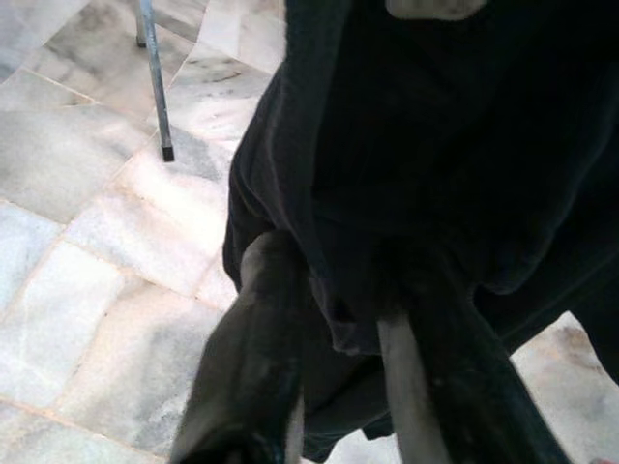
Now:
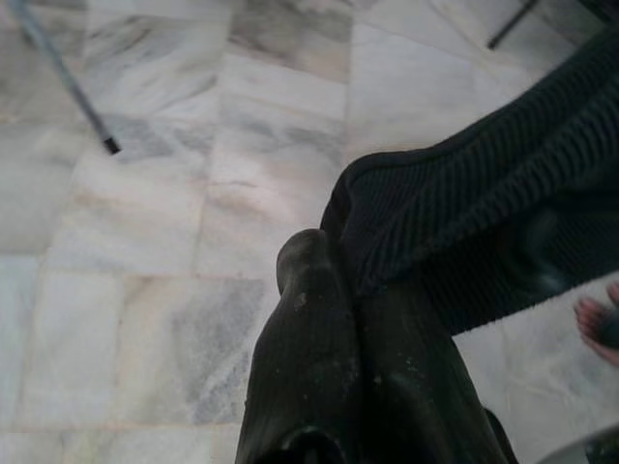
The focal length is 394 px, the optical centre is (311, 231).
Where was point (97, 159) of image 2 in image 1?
[149, 161]
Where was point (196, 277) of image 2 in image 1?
[194, 299]
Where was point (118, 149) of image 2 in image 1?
[172, 159]
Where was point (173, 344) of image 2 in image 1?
[146, 355]
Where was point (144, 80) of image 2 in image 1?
[219, 111]
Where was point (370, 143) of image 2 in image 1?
hidden
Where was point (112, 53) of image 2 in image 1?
[201, 81]
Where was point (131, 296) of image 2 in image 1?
[126, 293]
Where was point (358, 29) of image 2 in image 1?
hidden
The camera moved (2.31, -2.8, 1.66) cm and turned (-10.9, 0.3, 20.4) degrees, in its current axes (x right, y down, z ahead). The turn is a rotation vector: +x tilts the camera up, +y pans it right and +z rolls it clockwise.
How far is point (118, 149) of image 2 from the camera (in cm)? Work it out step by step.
Match in image 1: (172, 159)
Lens distortion: small
Corrected for the turn = (172, 159) rotated by (10.9, -0.3, -20.4) degrees = (133, 136)
Disparity in x = 133 − 118 = 15 px
Pixels from centre = 133 − 311 = -178 px
Depth = (focal length × move right − pixels from centre × move ahead) / disparity = (394 × 2.31 − (-178) × 1.66) / 15 = (910.14 − (-295.48)) / 15 = 1205.62 / 15 = 80.4 cm
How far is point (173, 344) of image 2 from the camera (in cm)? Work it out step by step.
Match in image 1: (146, 355)
Lens distortion: small
Corrected for the turn = (146, 355) rotated by (10.9, -0.3, -20.4) degrees = (190, 325)
Disparity in y = 325 − 344 = -19 px
Pixels from centre = 325 − 231 = 94 px
Depth = (focal length × move down − pixels from centre × move ahead) / disparity = (394 × (-2.8) − 94 × 1.66) / (-19) = (-1103.2 − 156.04) / (-19) = -1259.24 / (-19) = 66.3 cm
